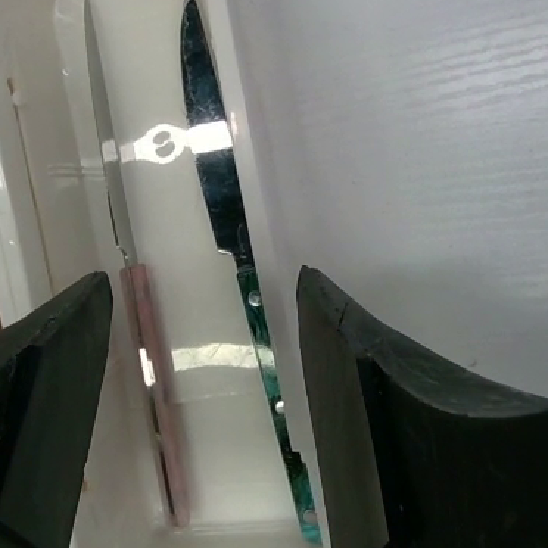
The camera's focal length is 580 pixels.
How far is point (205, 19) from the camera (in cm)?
24.2
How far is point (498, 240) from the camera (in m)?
0.222
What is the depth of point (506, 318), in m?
0.223
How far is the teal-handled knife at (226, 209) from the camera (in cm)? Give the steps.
Physical span ~ 21.9 cm
Edge pixels: (182, 14), (297, 520)
Span in the image = sqrt((297 - 182)**2 + (520 - 14)**2) = 519 px
Depth = focal length * physical span / span in the image = 580 * 21.9 / 519 = 24.5 cm
